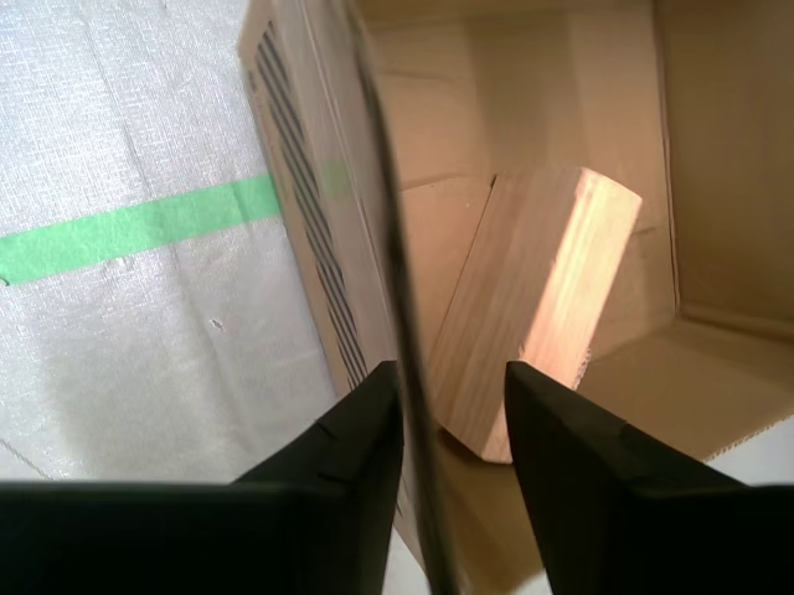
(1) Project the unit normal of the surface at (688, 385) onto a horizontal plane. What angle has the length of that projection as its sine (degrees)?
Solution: 85
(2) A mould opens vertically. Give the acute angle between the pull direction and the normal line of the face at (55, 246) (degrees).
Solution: 1
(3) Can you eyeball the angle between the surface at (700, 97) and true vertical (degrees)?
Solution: 2
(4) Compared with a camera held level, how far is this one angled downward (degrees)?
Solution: 69
